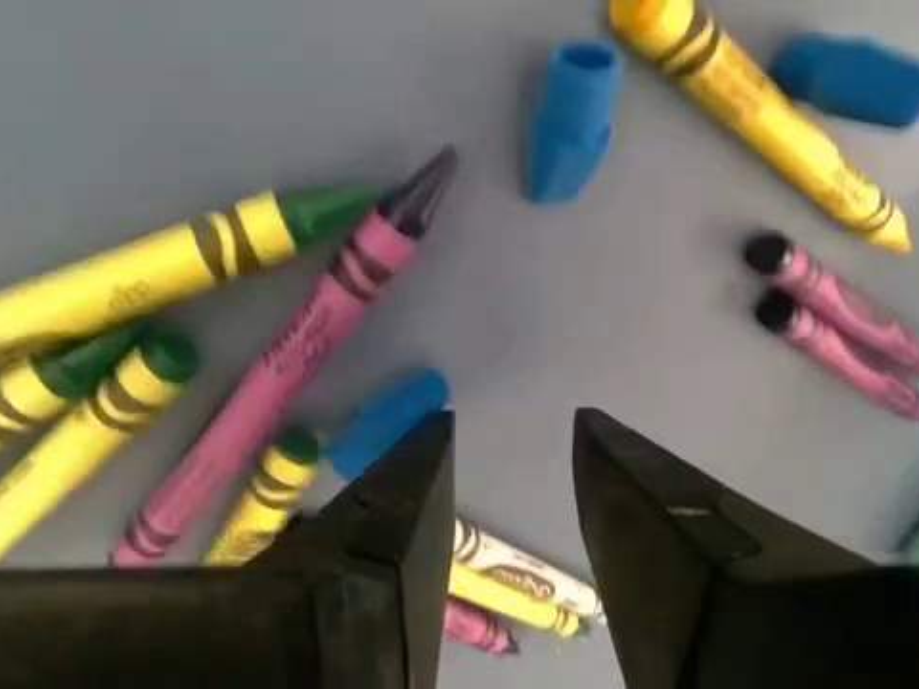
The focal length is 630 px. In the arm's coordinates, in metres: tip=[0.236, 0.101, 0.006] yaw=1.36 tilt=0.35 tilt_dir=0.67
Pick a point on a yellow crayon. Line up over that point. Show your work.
Yellow crayon: at (284, 477)
Where the gripper would land: (486, 393)
Offset right in the picture ≈ -0.039 m
Offset up in the picture ≈ -0.002 m
Picture right, in the arm's axes = (cos(yaw), sin(yaw)) = (cos(1.36), sin(1.36)) = (0.209, 0.978)
Picture up, in the arm's axes = (-sin(yaw), cos(yaw)) = (-0.978, 0.209)
Move = offset right * picture right + offset up * picture up = -0.039 * (0.209, 0.978) + (-0.002) * (-0.978, 0.209) = (-0.006, -0.039) m
Goal = tip + move = (0.236, 0.101) + (-0.006, -0.039) = (0.230, 0.062) m
Distance to move = sqrt((-0.006)^2 + (-0.039)^2) = 0.039 m
Lined up to begin with (within 0.02 m)? 0.039 >= 0.02, so no
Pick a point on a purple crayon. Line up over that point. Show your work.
Purple crayon: at (785, 265)
Where the gripper would land: (486, 393)
Offset right in the picture ≈ 0.058 m
Offset up in the picture ≈ 0.023 m
Picture right, in the arm's axes = (cos(yaw), sin(yaw)) = (cos(1.36), sin(1.36)) = (0.209, 0.978)
Picture up, in the arm's axes = (-sin(yaw), cos(yaw)) = (-0.978, 0.209)
Move = offset right * picture right + offset up * picture up = 0.058 * (0.209, 0.978) + 0.023 * (-0.978, 0.209) = (-0.010, 0.062) m
Goal = tip + move = (0.236, 0.101) + (-0.010, 0.062) = (0.226, 0.163) m
Distance to move = sqrt((-0.010)^2 + 0.062^2) = 0.063 m
Lined up to begin with (within 0.02 m)? 0.063 >= 0.02, so no
